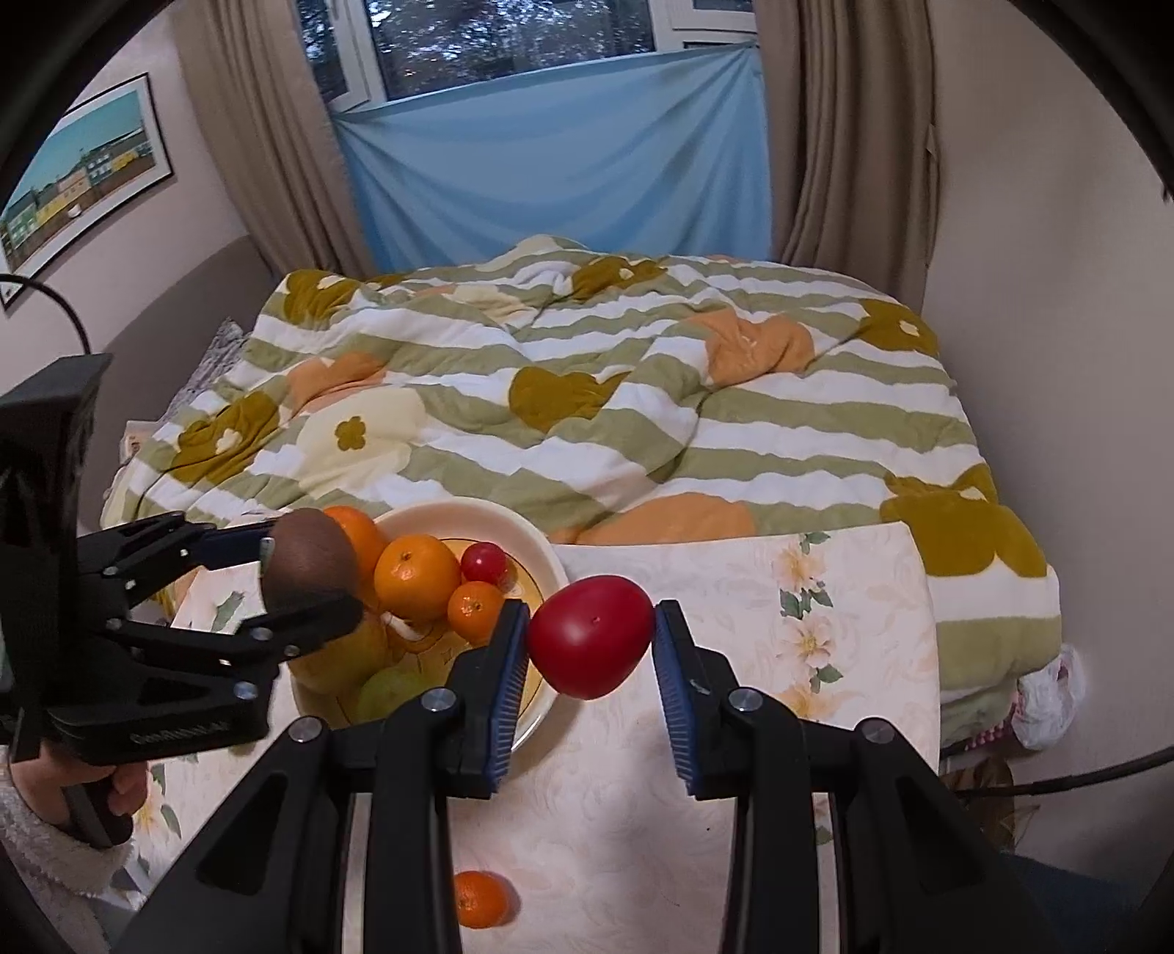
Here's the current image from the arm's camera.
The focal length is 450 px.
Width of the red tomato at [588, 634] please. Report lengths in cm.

3.3 cm

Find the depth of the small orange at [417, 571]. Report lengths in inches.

10.3 in

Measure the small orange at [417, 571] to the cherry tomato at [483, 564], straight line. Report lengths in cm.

4.2 cm

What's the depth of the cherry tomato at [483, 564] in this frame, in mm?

280 mm

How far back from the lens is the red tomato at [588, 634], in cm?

10.2 cm

